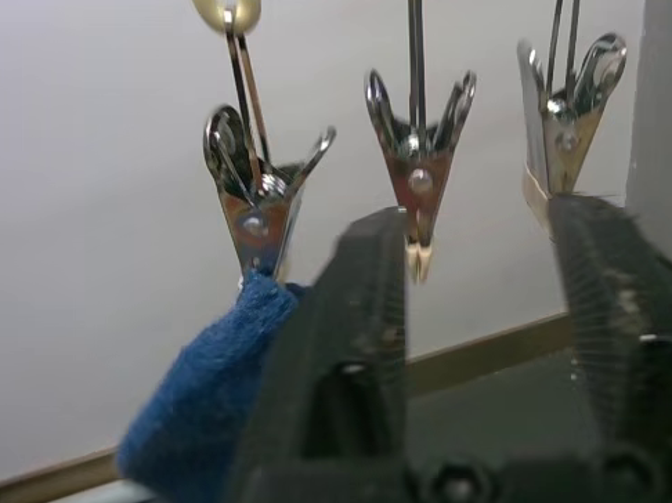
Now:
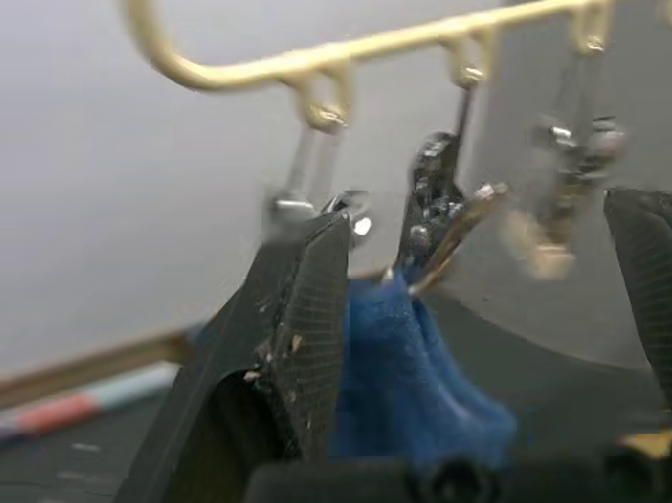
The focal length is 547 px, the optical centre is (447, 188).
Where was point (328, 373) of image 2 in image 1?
on the gripper
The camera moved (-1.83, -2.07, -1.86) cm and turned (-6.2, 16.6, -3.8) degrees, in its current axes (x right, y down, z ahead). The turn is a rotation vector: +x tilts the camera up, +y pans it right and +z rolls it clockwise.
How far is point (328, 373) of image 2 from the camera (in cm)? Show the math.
Match in image 1: it moves with the camera, so can't triangulate
Depth by eye: about 8.5 cm
